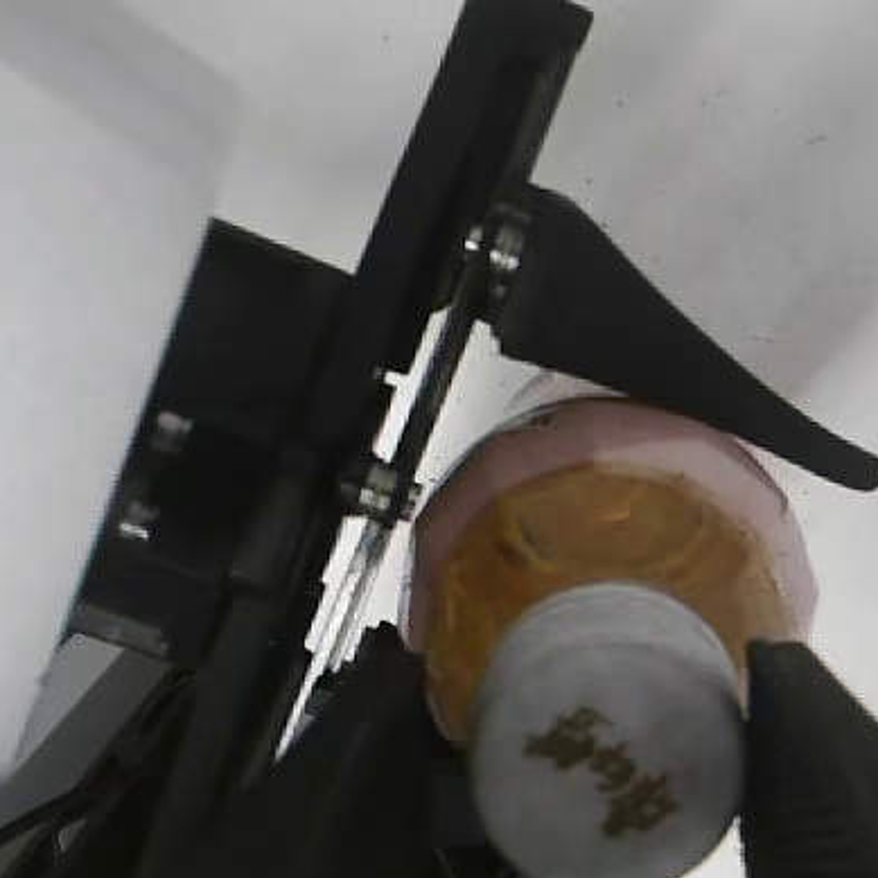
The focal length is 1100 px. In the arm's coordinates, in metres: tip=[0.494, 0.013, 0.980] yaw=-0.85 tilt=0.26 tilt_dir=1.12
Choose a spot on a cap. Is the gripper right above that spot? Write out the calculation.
Cap: at (610, 736)
Where the gripper would land: (588, 732)
Error right in the picture ~ 0.003 m
Error up in the picture ~ 0.005 m
Picture right, in the arm's axes = (cos(yaw), sin(yaw)) = (cos(-0.85), sin(-0.85)) = (0.660, -0.751)
Picture up, in the arm's axes = (-sin(yaw), cos(yaw)) = (0.751, 0.660)
Move = error right * picture right + error up * picture up = 0.003 * (0.660, -0.751) + 0.005 * (0.751, 0.660) = (0.006, 0.001) m
New position = tip + move = (0.494, 0.013) + (0.006, 0.001) = (0.500, 0.014) m
Length of the move = sqrt(0.006**2 + 0.001**2) = 0.006 m
Lined up (within 0.02 m)? 0.006 < 0.02, so yes
